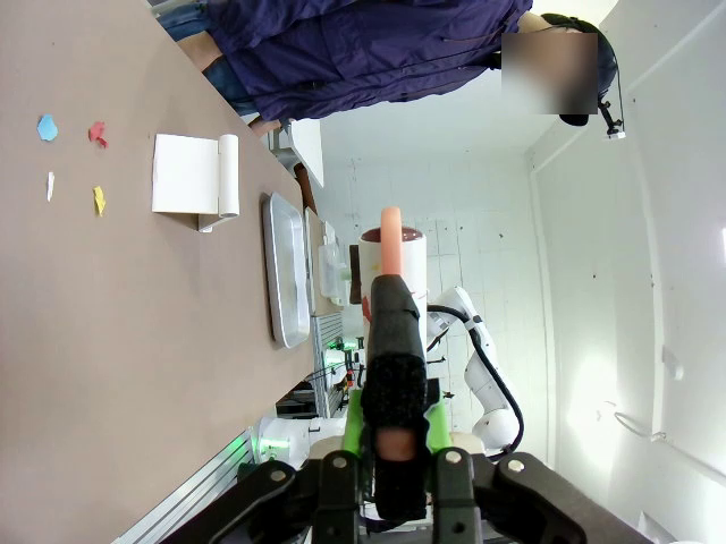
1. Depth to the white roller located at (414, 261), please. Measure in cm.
About 22.8 centimetres
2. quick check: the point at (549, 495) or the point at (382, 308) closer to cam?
The point at (549, 495)
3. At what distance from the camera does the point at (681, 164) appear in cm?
About 165.6 centimetres
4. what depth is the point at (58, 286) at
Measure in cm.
About 28.2 centimetres
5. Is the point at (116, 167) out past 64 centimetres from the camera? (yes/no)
No
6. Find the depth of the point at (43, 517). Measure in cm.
About 20.9 centimetres
